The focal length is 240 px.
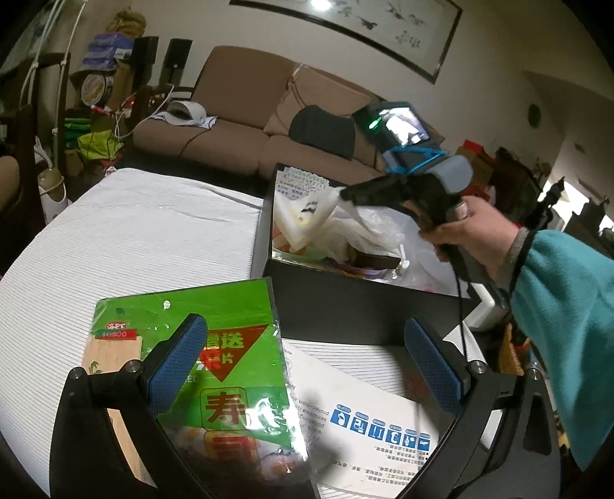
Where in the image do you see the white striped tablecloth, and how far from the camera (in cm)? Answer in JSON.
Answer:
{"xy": [134, 238], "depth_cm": 29.8}

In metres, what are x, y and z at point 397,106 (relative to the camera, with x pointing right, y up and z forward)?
(0.099, 0.150, 0.204)

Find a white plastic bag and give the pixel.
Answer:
(307, 218)

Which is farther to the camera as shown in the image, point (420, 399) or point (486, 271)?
point (420, 399)

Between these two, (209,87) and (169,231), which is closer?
(169,231)

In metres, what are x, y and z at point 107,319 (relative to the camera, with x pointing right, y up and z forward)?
(-0.212, -0.077, 0.178)

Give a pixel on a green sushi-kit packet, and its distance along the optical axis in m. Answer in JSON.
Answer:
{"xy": [215, 307], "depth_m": 0.206}

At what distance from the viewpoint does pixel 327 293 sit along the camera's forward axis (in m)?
0.228

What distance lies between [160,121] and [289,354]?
108.0 cm

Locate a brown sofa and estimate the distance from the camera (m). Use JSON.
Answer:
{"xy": [238, 114], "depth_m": 1.226}

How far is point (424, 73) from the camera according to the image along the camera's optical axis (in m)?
1.331

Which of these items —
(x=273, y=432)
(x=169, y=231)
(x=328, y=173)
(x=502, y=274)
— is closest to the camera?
(x=273, y=432)

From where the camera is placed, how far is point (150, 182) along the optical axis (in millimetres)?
410

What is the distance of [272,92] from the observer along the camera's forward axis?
1185mm

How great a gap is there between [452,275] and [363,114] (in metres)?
0.294

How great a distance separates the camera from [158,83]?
1.163 m

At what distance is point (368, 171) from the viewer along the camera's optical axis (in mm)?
1277

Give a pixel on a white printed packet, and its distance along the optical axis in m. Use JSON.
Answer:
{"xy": [365, 402], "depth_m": 0.210}

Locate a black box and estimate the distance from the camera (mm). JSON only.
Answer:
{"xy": [345, 307], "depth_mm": 244}

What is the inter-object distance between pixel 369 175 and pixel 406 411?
3.859 ft

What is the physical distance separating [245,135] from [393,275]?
98.1 centimetres

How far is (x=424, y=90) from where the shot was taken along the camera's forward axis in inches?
55.57

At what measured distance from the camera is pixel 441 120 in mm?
1559
